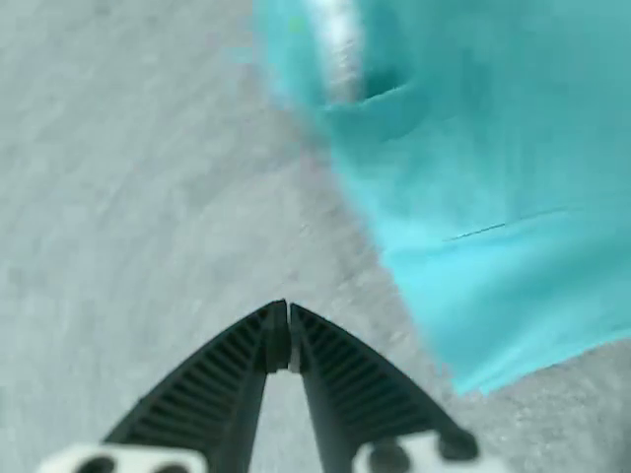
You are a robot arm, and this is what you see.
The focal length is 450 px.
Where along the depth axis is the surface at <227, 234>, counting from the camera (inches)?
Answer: 8.8
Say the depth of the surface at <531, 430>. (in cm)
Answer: 22.3
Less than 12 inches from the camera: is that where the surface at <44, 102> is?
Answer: Yes
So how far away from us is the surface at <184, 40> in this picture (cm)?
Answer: 18.6
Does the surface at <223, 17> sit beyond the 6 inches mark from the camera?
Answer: Yes
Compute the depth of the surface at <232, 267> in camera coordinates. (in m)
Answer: 0.228
